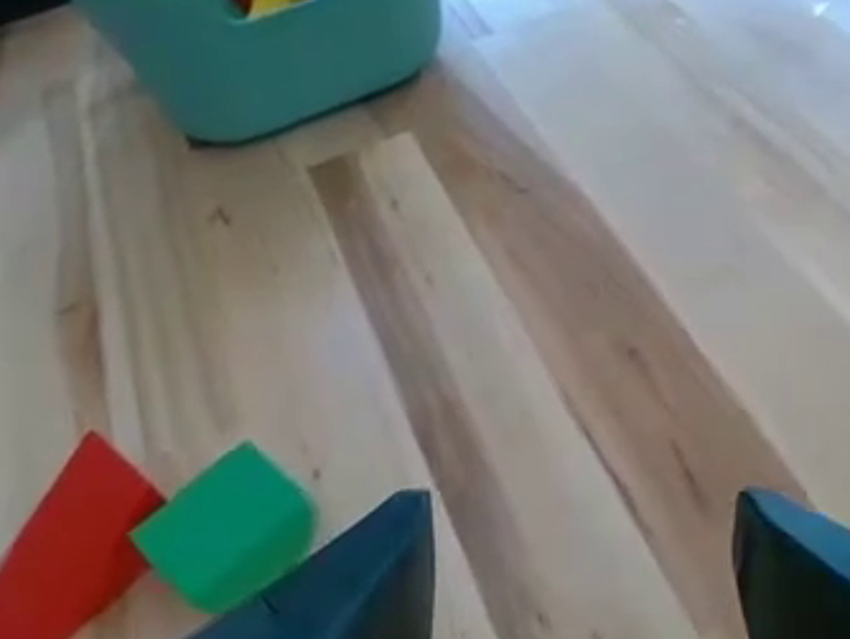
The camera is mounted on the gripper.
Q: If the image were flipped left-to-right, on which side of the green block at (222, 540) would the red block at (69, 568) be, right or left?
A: right
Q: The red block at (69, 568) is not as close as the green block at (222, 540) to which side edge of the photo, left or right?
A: right
